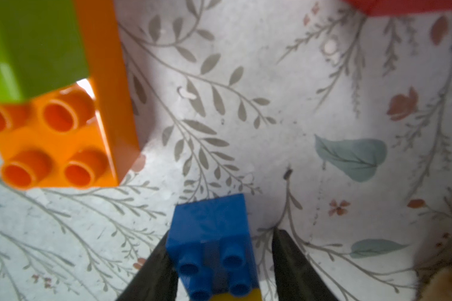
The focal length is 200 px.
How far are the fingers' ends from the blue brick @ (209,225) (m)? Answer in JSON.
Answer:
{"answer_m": 0.025}
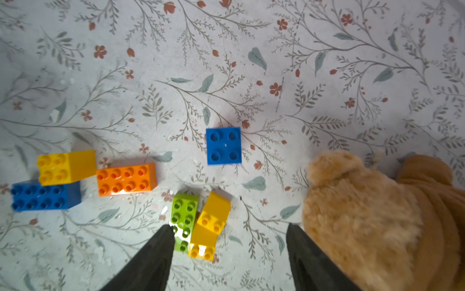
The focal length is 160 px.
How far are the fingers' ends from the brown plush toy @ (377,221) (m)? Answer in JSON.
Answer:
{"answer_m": 0.140}
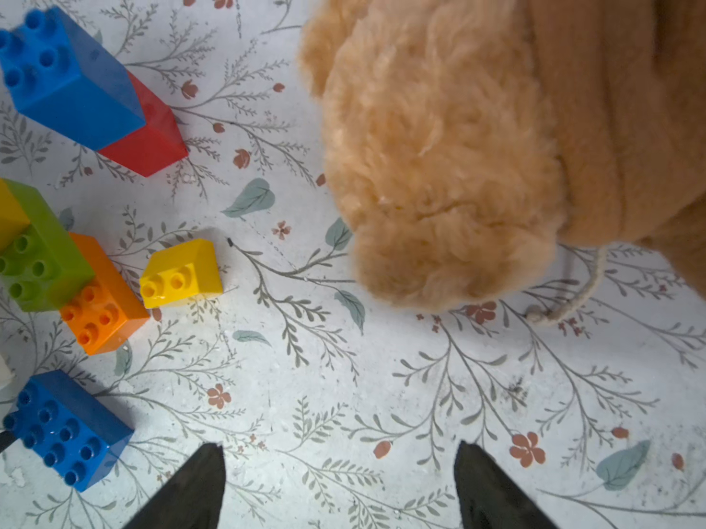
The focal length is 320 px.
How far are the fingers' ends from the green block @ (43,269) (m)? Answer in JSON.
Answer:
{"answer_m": 0.184}
